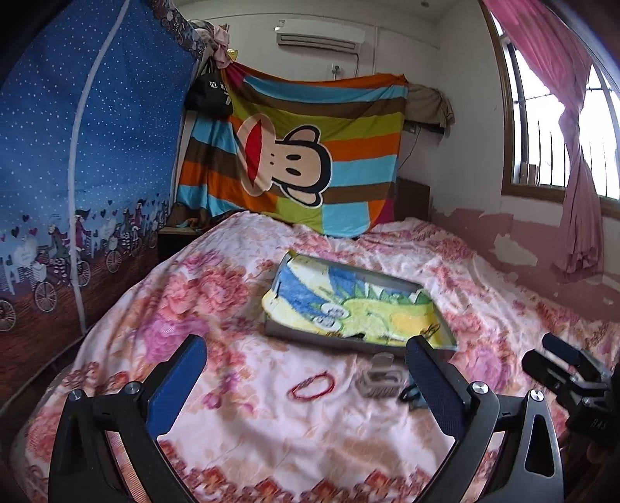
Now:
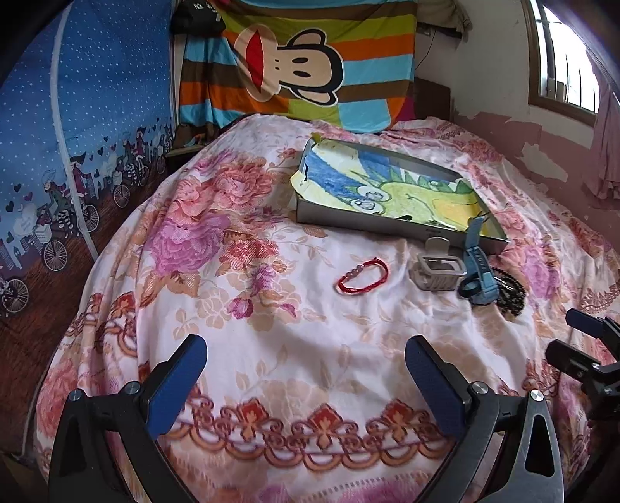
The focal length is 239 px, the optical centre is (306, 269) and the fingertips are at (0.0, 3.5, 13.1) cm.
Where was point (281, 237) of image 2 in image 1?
[249, 349]
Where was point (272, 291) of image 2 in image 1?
[237, 393]
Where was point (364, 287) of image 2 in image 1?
[312, 396]
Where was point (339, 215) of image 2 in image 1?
[299, 335]
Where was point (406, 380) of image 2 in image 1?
[335, 466]
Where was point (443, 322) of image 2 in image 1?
[378, 424]
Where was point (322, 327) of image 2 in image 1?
[273, 424]
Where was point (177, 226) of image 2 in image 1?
[165, 322]
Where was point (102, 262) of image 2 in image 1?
[99, 334]
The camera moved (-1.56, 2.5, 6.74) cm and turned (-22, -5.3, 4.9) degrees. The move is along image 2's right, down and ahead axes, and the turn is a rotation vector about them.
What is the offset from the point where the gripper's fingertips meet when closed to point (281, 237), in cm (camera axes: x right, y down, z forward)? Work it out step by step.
Match in image 1: (249, 349)
Lens distortion: too large to triangulate
Depth ≈ 26.4 cm
Right of the camera = (x − centre x) × depth ÷ focal length = (281 − 306) × 26.4 ÷ 239 = -2.8 cm
Down from the camera = (y − centre y) × depth ÷ focal length = (237 − 269) × 26.4 ÷ 239 = -3.5 cm
From the fingertips = (right, down, depth) − fingertips = (-2.8, -3.5, 26.4) − (0.0, 3.5, 13.1) = (-2.8, -7.0, 13.3) cm
Between the fingers? no
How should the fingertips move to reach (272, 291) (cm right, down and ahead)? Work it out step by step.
Match in image 1: (237, 393)
Lens distortion: too large to triangulate
Depth ≈ 20.4 cm
Right of the camera = (x − centre x) × depth ÷ focal length = (272 − 306) × 20.4 ÷ 239 = -2.9 cm
Down from the camera = (y − centre y) × depth ÷ focal length = (291 − 269) × 20.4 ÷ 239 = 1.9 cm
From the fingertips = (right, down, depth) − fingertips = (-2.9, 1.9, 20.4) − (0.0, 3.5, 13.1) = (-2.9, -1.6, 7.3) cm
Between the fingers? no
